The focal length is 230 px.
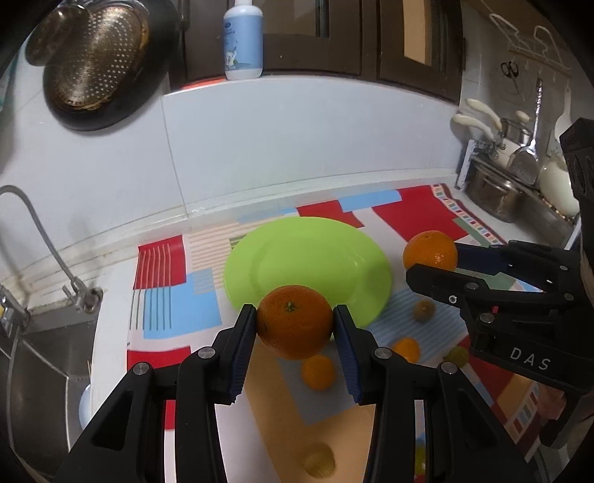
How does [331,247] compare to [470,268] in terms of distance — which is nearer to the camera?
[470,268]

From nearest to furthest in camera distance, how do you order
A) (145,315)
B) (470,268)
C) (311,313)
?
(311,313) → (470,268) → (145,315)

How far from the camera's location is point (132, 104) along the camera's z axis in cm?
19.7

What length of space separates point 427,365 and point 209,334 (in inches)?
9.81

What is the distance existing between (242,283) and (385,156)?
382 mm

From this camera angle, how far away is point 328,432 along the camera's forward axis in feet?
0.52

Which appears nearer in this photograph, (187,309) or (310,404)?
(310,404)

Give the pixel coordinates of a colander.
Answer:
(97,62)

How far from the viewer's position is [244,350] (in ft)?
0.27

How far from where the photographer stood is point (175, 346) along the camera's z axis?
0.22 meters

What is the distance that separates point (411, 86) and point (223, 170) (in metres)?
0.48

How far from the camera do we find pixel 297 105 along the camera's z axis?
0.30 metres

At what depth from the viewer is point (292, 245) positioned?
1.118ft

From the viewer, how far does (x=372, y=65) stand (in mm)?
337

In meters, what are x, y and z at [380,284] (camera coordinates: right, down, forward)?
(0.108, 0.041, 0.269)

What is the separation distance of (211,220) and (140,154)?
0.17m

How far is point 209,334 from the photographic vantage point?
0.782 ft

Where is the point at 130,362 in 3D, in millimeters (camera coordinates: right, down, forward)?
(-184, 123, 184)
